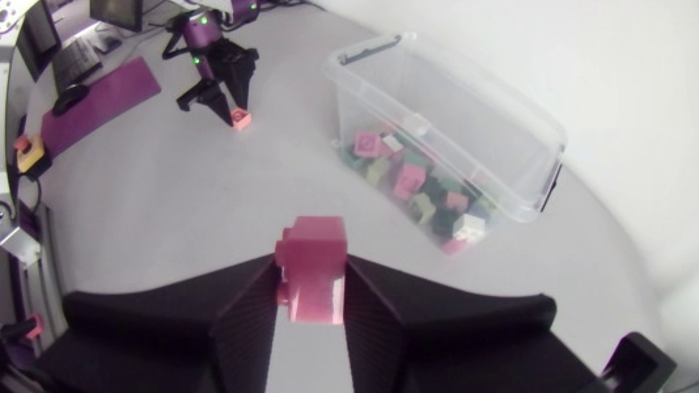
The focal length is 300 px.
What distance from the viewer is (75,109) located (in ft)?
1.555

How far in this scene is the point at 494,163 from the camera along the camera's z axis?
1.354 ft

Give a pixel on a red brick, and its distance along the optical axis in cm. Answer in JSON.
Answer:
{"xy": [314, 275], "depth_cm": 9.4}

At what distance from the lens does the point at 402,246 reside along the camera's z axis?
393 millimetres

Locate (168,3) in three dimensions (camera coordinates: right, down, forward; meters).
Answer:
(-0.722, -0.795, 0.860)

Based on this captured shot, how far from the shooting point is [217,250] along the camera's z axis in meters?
0.358

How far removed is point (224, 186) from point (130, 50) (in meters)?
0.669

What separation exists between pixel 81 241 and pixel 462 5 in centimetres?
85.7

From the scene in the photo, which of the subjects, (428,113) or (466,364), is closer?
(466,364)

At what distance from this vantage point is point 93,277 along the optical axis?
0.979 feet

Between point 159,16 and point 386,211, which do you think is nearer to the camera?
point 386,211

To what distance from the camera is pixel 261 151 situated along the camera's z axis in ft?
1.501

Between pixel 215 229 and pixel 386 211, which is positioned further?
pixel 386 211

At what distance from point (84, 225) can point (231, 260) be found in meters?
0.274

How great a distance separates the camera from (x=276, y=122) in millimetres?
497

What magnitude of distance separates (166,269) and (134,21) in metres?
0.728

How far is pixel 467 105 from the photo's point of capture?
15.65 inches

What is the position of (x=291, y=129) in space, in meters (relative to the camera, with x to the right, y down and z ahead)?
(-0.098, -0.115, 0.491)
